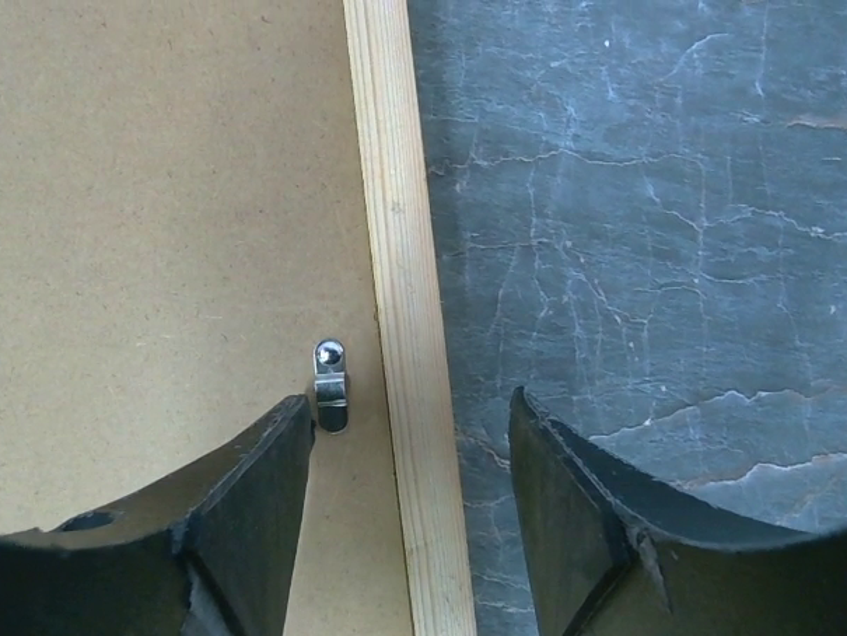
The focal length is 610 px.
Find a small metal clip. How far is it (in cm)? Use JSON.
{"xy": [329, 350], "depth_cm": 16.0}
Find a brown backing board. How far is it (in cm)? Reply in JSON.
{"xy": [98, 266], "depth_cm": 15.9}
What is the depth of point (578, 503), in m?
0.086
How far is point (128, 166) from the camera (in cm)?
15.9
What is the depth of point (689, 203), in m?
0.163
